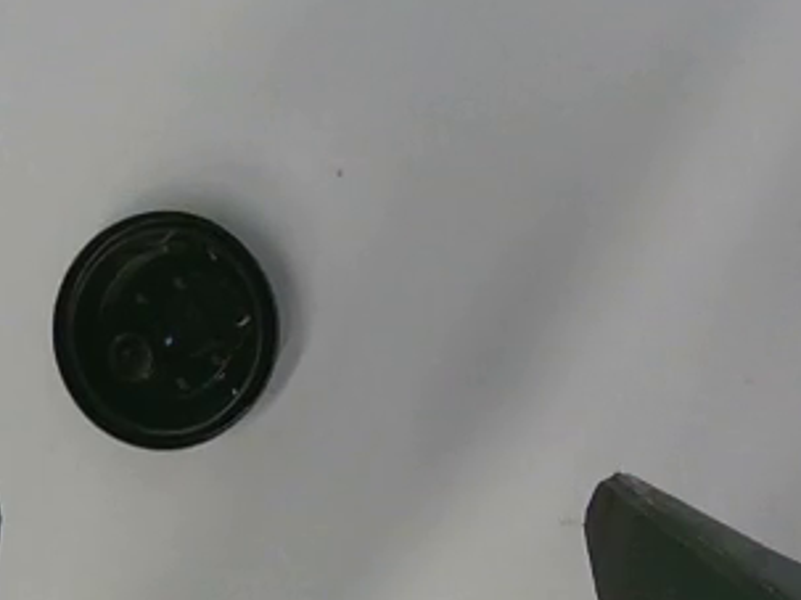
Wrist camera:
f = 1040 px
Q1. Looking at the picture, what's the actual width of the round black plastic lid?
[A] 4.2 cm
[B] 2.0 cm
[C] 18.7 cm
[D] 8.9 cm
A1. D

